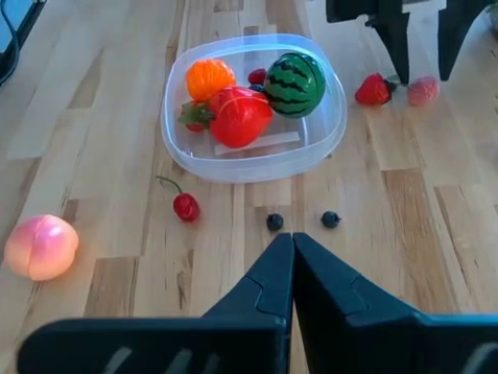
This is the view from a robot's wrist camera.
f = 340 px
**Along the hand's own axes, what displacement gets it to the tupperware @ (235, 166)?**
left 0.038 meters, down 0.037 meters, forward 0.213 meters

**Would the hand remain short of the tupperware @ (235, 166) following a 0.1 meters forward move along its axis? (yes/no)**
yes

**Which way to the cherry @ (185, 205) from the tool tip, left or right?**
left

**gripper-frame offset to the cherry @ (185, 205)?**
left 0.081 meters, down 0.065 meters, forward 0.184 meters

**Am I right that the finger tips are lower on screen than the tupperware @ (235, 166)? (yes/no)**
yes

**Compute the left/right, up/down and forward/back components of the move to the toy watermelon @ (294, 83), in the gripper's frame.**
right 0.018 meters, up 0.037 meters, forward 0.236 meters

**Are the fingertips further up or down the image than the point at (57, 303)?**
up

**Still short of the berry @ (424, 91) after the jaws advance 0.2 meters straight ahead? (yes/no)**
yes

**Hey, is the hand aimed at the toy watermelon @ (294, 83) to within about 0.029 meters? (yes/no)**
no

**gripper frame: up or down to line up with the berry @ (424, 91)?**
up

